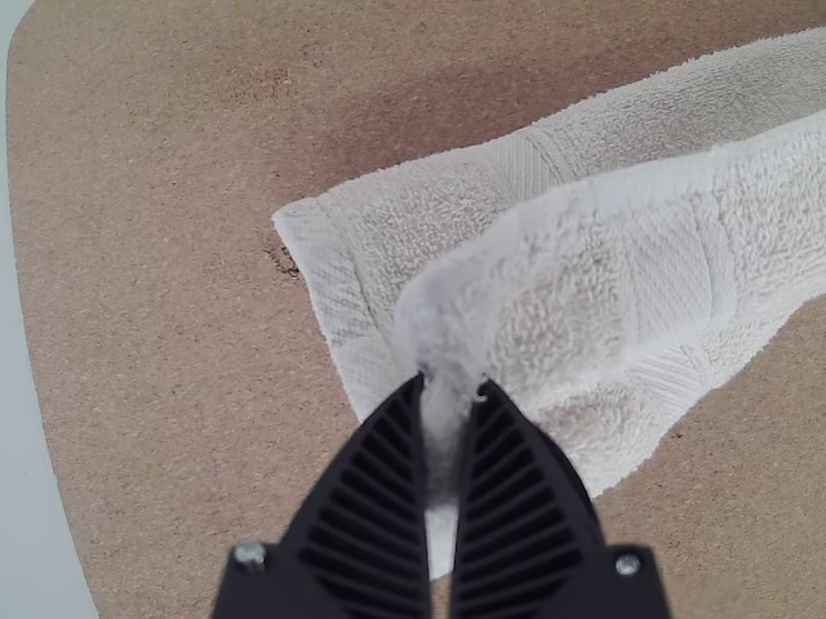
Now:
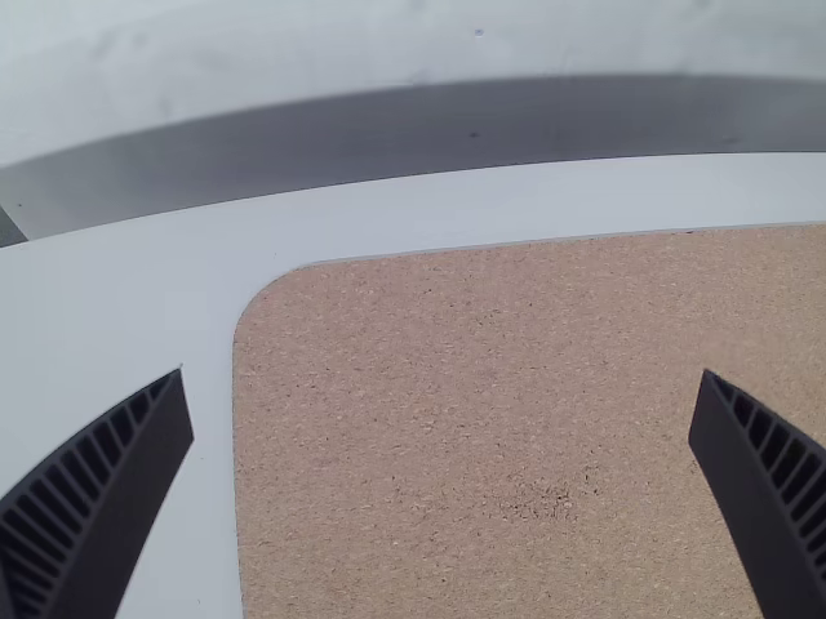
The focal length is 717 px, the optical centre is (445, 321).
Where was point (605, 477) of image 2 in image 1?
[326, 50]
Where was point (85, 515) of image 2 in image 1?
on the gripper
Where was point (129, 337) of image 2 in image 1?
out of view
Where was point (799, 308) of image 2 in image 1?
out of view
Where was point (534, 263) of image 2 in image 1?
out of view
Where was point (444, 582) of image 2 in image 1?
[175, 184]
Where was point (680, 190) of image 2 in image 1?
out of view
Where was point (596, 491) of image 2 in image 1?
[318, 64]
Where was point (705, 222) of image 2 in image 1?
out of view
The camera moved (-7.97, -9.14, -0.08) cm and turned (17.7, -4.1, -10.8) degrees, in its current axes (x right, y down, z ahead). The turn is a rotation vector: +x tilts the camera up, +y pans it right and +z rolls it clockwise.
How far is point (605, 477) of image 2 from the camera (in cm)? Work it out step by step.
Match in image 1: (326, 50)
Lens distortion: too large to triangulate
Estimated depth ≈ 28.0 cm
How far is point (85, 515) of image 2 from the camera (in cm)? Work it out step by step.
Match in image 1: it moves with the camera, so can't triangulate
Estimated depth ≈ 8.8 cm
